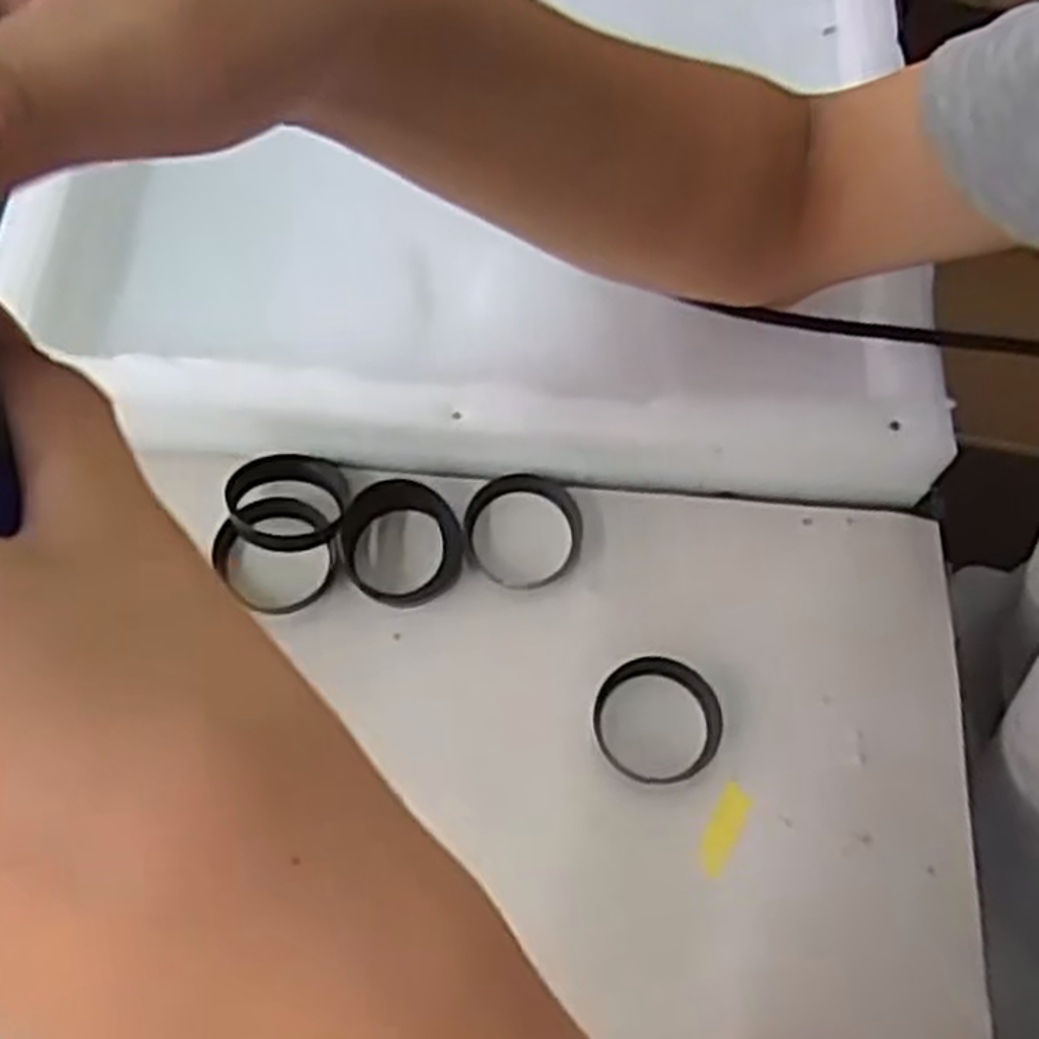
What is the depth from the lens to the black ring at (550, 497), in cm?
40.2
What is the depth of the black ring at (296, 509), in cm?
39.6
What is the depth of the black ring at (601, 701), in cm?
37.7
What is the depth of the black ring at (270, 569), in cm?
39.6
